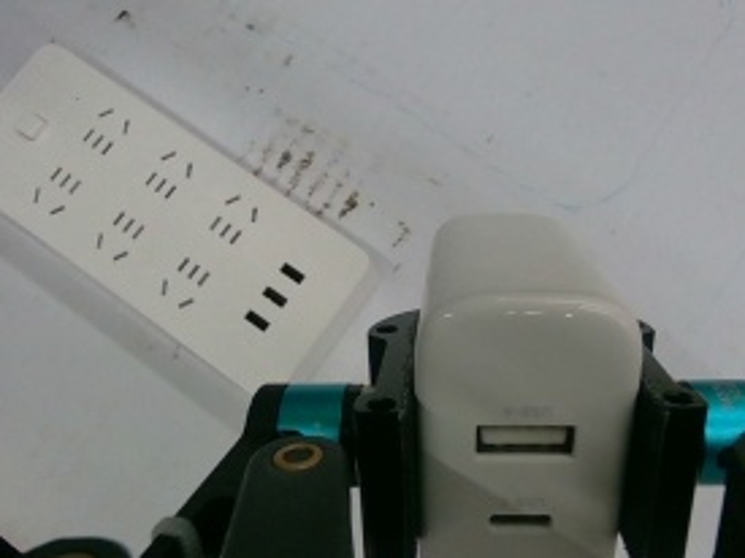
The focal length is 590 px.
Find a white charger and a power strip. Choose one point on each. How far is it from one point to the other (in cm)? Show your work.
White charger: at (529, 350), depth ≈ 8.1 cm
Power strip: at (147, 209), depth ≈ 29.1 cm
Difference in the image plane ≈ 17.0 cm
Depth difference = 29.1 − 8.1 = 21.0 cm
Straight-line distance = √(difference in the image plane² + depth difference²) = √(17.0² + 21.0²) = 27.0 cm
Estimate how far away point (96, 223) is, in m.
0.29
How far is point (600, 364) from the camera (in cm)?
8.2
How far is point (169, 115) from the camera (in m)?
0.33
